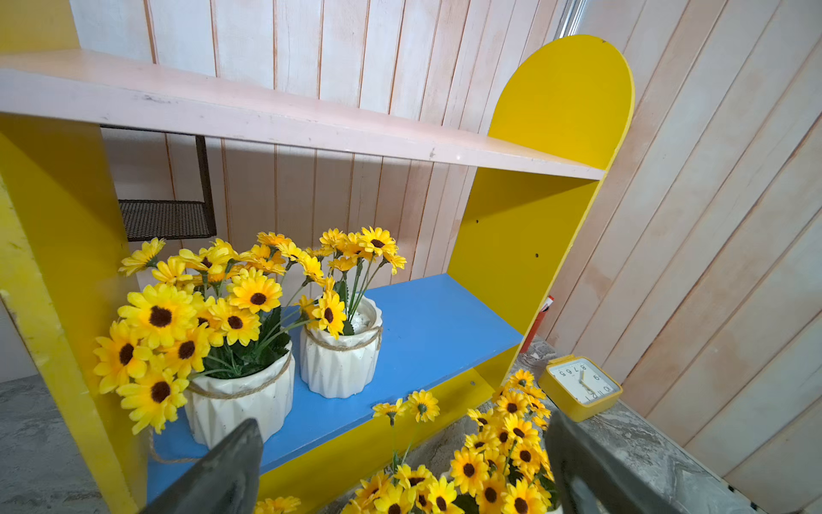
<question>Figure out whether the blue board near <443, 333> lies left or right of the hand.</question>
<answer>Should be right.</answer>
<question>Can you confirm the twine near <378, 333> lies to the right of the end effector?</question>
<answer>No</answer>
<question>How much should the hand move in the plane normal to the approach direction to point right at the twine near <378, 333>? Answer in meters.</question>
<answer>The sideways and vertical offset from the gripper's axis to the twine near <378, 333> is 0.028 m left and 0.118 m down.</answer>
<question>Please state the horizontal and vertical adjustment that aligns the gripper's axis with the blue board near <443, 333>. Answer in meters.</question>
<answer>Move the gripper 0.062 m right and 0.203 m down.</answer>
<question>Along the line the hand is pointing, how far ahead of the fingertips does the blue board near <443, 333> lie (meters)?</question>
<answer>Roughly 0.289 m ahead of the tips.</answer>
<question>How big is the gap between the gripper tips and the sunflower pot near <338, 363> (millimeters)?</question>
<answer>Estimated at 214 mm.</answer>
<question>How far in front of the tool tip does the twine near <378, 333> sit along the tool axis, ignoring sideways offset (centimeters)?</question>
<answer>Estimated 18.6 cm.</answer>
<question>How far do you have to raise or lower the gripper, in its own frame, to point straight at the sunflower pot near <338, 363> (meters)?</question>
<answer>You'd move 0.129 m down.</answer>
